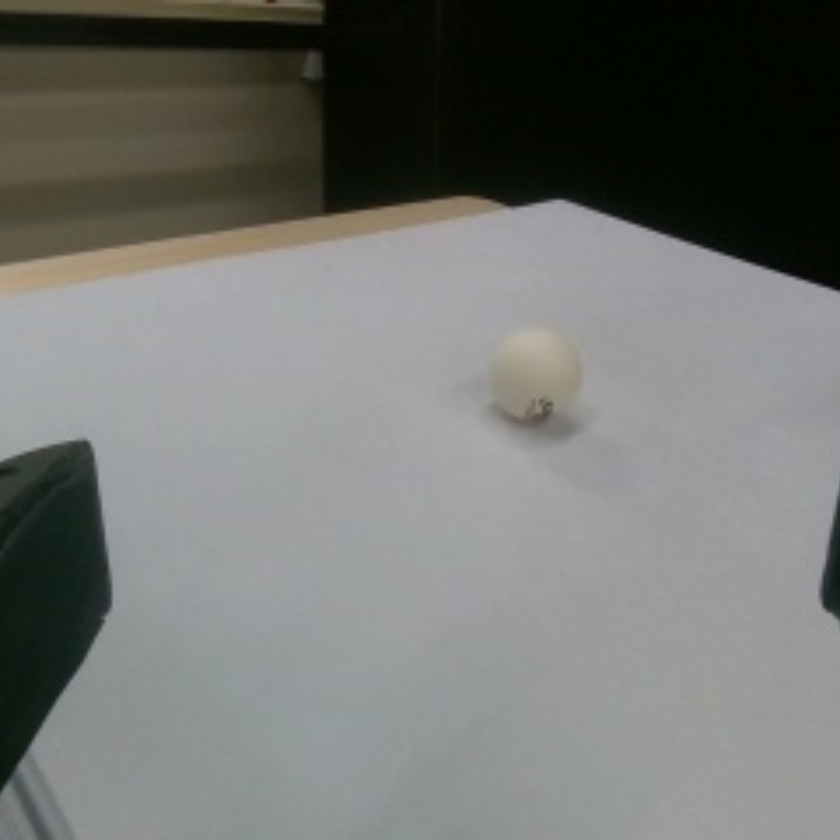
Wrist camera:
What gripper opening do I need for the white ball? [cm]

The physical width of the white ball comes out to 3.6 cm.

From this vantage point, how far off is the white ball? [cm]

The white ball sits 31.3 cm from the camera.

